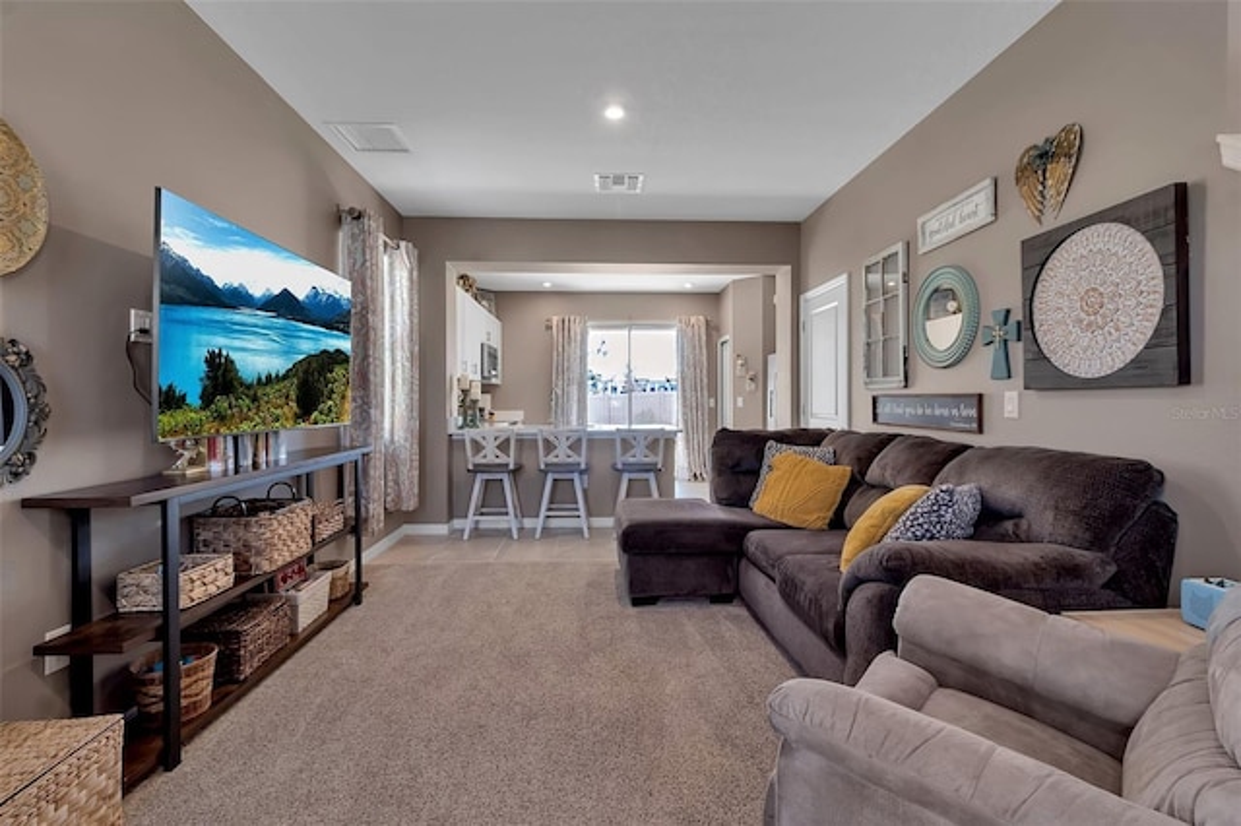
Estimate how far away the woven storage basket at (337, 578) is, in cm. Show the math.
Edge pixels: (331, 559), (331, 601)
Real size ≈ 23.7 cm
Size in pixels = 601 - 559 = 42 px
Focal length ≈ 590 px
Depth = focal length * real size / size in pixels = 590 * 23.7 / 42 = 332.9 cm
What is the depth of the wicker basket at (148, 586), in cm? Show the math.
Edge pixels: (115, 595), (235, 571)
Real size ≈ 40.5 cm
Size in pixels = sqrt((235 - 115)^2 + (595 - 571)^2) = 122 px
Depth = focal length * real size / size in pixels = 590 * 40.5 / 122 = 195.9 cm
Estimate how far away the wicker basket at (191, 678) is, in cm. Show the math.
Edge pixels: (129, 670), (216, 670)
Real size ≈ 30.1 cm
Size in pixels = 216 - 129 = 87 px
Depth = focal length * real size / size in pixels = 590 * 30.1 / 87 = 204.1 cm
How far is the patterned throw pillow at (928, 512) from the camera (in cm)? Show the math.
Edge pixels: (883, 540), (979, 488)
Real size ≈ 39.7 cm
Size in pixels = sqrt((979 - 883)^2 + (540 - 488)^2) = 109 px
Depth = focal length * real size / size in pixels = 590 * 39.7 / 109 = 214.9 cm
